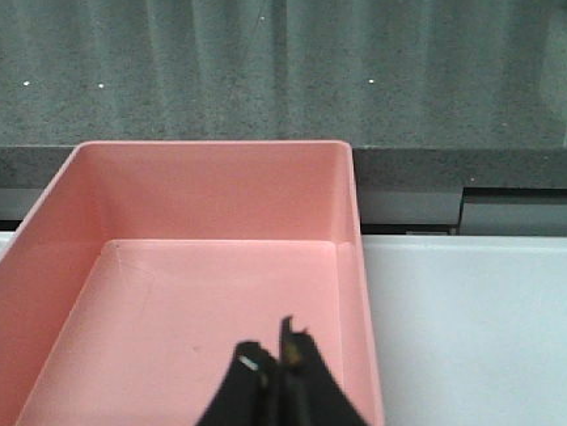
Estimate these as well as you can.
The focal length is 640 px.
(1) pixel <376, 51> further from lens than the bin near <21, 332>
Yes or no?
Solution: yes
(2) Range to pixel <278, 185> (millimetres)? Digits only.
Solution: 565
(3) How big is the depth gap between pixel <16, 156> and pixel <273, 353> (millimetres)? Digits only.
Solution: 475
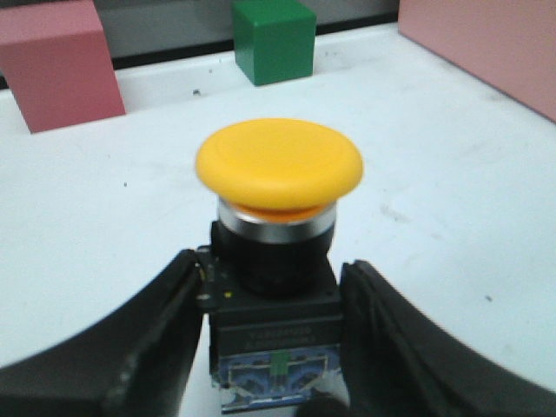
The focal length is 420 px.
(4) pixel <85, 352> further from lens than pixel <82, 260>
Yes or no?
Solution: no
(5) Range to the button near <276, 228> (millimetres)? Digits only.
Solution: 96
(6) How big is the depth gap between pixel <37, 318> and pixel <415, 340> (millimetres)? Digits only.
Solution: 93
